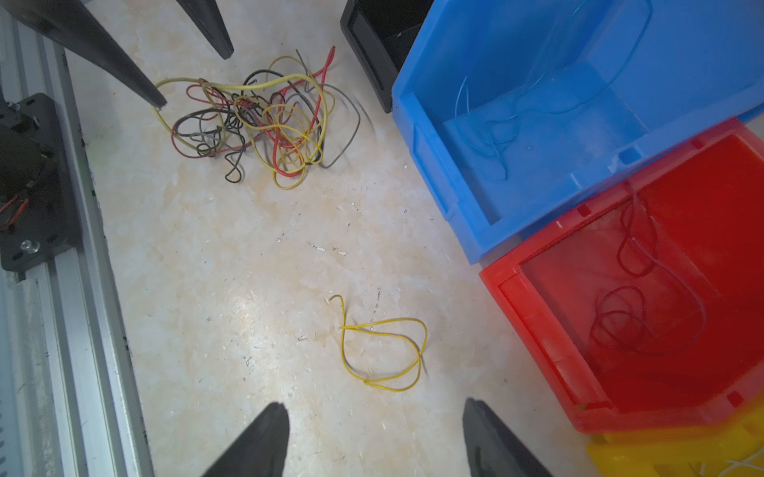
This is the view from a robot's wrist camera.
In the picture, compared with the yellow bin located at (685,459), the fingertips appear higher.
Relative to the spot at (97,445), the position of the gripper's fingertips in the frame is higher.
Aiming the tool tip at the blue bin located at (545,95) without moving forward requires 17.0 cm right and 10.2 cm up.
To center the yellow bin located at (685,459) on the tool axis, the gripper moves 15.9 cm right and 6.2 cm down.
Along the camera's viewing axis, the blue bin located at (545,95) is 27.3 cm out.
